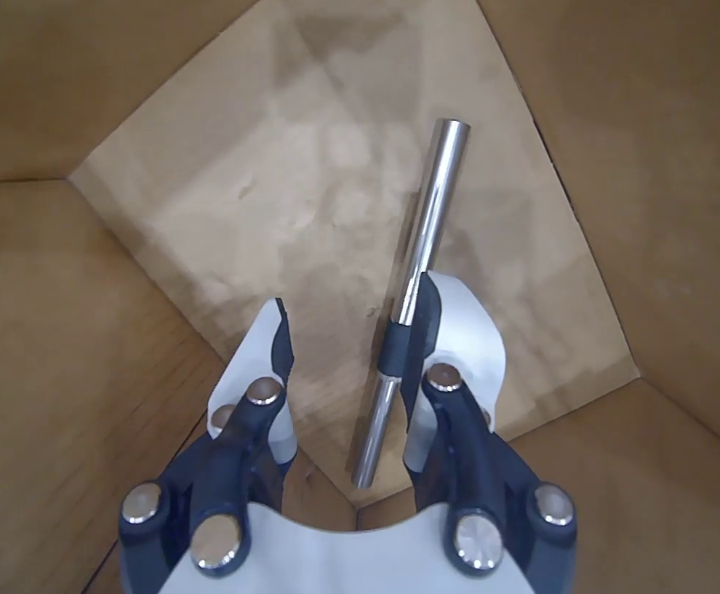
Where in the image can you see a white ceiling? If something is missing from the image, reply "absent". absent
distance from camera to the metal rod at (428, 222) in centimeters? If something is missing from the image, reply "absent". 17.6 centimeters
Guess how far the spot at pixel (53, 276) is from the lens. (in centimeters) 15.2 centimeters
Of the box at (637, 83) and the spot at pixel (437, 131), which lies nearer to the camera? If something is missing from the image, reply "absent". The box at (637, 83)
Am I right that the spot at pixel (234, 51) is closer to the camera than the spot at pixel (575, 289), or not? Yep
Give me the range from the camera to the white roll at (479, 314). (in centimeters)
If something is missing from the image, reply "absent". absent
